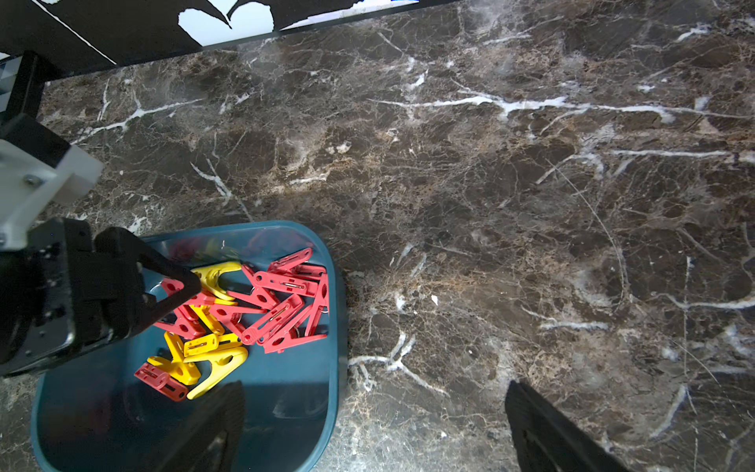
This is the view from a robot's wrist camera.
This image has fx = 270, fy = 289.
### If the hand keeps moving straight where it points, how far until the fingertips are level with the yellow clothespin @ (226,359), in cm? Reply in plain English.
Along where the gripper points, the separation between its tips and the yellow clothespin @ (226,359) is 11.0 cm.

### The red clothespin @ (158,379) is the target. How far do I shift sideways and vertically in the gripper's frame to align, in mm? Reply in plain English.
The alignment correction needed for the red clothespin @ (158,379) in the tool frame is 195 mm left and 121 mm down.

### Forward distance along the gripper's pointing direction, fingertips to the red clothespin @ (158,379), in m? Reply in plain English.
Only counting the approach direction, the red clothespin @ (158,379) is forward of the fingertip plane by 0.097 m.

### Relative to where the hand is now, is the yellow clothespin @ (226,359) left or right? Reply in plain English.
Compared with the jaws, the yellow clothespin @ (226,359) is off to the left.

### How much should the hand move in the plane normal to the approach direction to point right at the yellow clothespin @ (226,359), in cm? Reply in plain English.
The alignment correction needed for the yellow clothespin @ (226,359) in the gripper frame is 13.7 cm left and 11.1 cm down.

